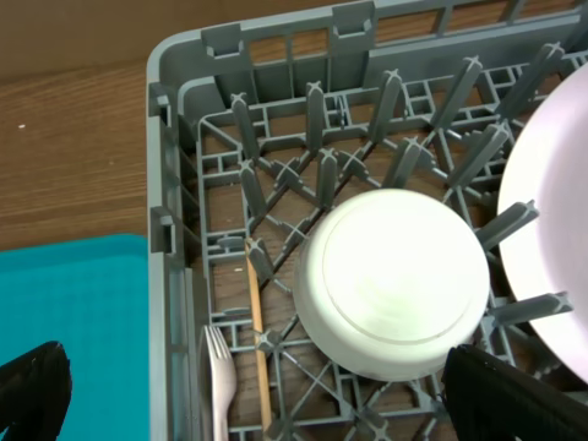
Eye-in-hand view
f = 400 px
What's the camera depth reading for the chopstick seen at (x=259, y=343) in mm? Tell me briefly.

274 millimetres from the camera.

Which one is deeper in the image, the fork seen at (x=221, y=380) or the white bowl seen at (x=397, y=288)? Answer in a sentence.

That would be the fork.

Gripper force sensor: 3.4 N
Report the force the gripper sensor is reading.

The gripper force sensor reads 3.4 N.

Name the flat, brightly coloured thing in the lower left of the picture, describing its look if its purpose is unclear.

It is a flat teal object with a rounded corner, lying on the wooden surface.

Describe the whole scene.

A grey plastic dish rack sits on a brown wooden surface, holding an upside-down white bowl, a white fork and a thin wooden stick. Part of another pale, round dish shows at the right edge, and a flat teal object lies to the left. Dark gripper tips poke in at the bottom corners.

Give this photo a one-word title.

Dishes

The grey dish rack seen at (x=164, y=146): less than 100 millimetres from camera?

No

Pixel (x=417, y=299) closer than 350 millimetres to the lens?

Yes

